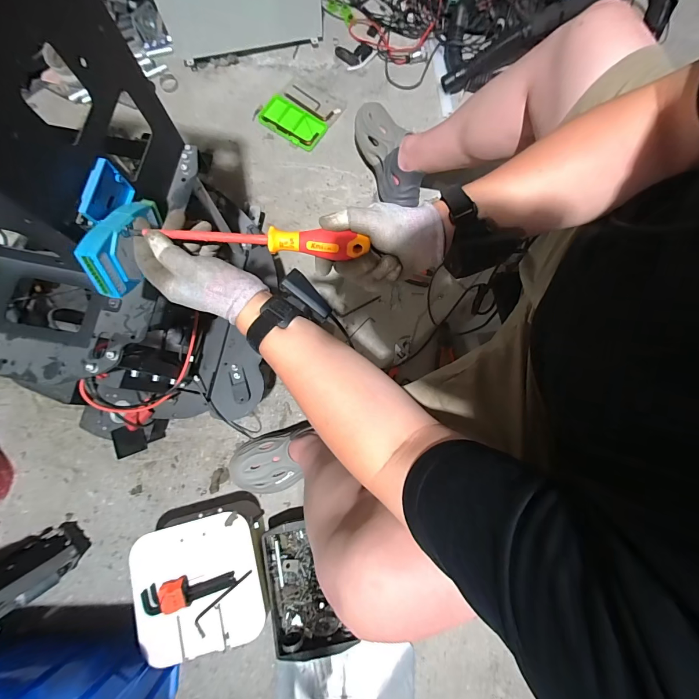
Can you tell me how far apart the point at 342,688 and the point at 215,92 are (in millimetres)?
1539

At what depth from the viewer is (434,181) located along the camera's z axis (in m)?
0.967

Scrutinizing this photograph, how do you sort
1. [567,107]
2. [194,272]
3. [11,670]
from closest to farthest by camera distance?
[194,272], [567,107], [11,670]

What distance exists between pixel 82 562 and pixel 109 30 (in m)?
0.971

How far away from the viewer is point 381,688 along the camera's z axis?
71.6 centimetres

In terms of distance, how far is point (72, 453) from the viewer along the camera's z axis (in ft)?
2.705

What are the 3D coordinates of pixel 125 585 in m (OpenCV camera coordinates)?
(-0.504, 0.532, 0.767)

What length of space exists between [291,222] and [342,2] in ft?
2.461

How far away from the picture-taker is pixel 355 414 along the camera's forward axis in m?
0.333

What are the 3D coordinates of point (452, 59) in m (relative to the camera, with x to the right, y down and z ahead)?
(0.302, -0.845, 1.015)

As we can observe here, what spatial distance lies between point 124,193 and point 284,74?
0.911 meters

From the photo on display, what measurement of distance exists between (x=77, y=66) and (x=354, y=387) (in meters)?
0.401

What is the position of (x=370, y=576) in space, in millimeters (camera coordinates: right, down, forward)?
(18, 203, 304)

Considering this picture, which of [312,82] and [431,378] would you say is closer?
[431,378]

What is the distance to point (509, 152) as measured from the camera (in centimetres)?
66.3

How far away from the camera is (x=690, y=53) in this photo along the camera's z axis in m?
1.050

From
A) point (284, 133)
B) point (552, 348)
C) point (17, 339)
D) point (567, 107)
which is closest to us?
point (552, 348)

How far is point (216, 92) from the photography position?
1015 millimetres

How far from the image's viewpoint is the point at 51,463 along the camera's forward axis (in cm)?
81.5

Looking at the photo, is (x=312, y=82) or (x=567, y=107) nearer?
(x=567, y=107)

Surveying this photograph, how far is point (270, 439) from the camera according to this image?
76.3 centimetres

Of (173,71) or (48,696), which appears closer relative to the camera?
(48,696)

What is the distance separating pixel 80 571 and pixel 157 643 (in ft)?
0.895
